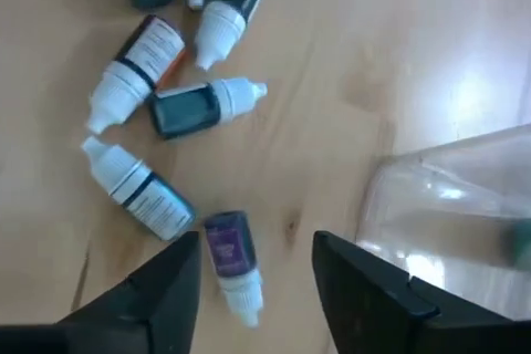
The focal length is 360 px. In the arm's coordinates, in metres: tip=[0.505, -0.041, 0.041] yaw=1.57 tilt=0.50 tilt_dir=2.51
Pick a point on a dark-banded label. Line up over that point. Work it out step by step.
Dark-banded label: at (138, 191)
Spot straight below the gripper: (232, 241)
Error right in the picture ≈ -0.036 m
Error up in the picture ≈ 0.019 m
Picture right, in the arm's axes = (cos(yaw), sin(yaw)) = (cos(1.57), sin(1.57)) = (0.001, 1.000)
Picture up, in the arm's axes = (-sin(yaw), cos(yaw)) = (-1.000, 0.001)
Move = error right × picture right + error up × picture up = -0.036 × (0.001, 1.000) + 0.019 × (-1.000, 0.001) = (-0.019, -0.036) m
New position = tip + move = (0.505, -0.041) + (-0.019, -0.036) = (0.486, -0.077) m
Distance to move = √((-0.019)² + (-0.036)²) = 0.041 m
Lined up before the move (within 0.02 m)? 0.041 ≥ 0.02, so no
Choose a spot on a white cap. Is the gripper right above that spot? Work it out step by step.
White cap: at (242, 294)
Spot straight below the gripper: (232, 241)
Error right in the picture ≈ 0.006 m
Error up in the picture ≈ -0.022 m
Picture right, in the arm's axes = (cos(yaw), sin(yaw)) = (cos(1.57), sin(1.57)) = (0.001, 1.000)
Picture up, in the arm's axes = (-sin(yaw), cos(yaw)) = (-1.000, 0.001)
Move = error right × picture right + error up × picture up = 0.006 × (0.001, 1.000) + (-0.022) × (-1.000, 0.001) = (0.022, 0.006) m
New position = tip + move = (0.505, -0.041) + (0.022, 0.006) = (0.527, -0.035) m
Distance to move = √(0.022² + 0.006²) = 0.023 m
Lined up (within 0.02 m)? 0.023 ≥ 0.02, so no
